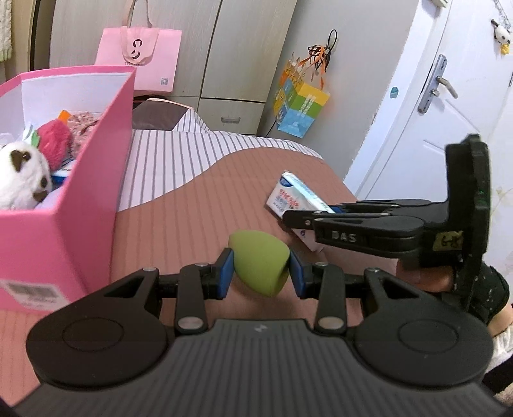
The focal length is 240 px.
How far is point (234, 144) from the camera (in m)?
0.392
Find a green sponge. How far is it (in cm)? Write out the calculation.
Location: (260, 257)
Opposite edges: (256, 292), (260, 231)
Span in the image = sqrt((260 - 256)**2 + (292 - 231)**2) = 61 px
True span ~ 4.0 cm
Depth = focal length * true span / span in the image = 240 * 4.0 / 61 = 15.7 cm
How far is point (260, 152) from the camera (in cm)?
39.8
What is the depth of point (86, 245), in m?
0.106
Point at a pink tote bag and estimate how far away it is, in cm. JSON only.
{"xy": [150, 48], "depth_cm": 67.9}
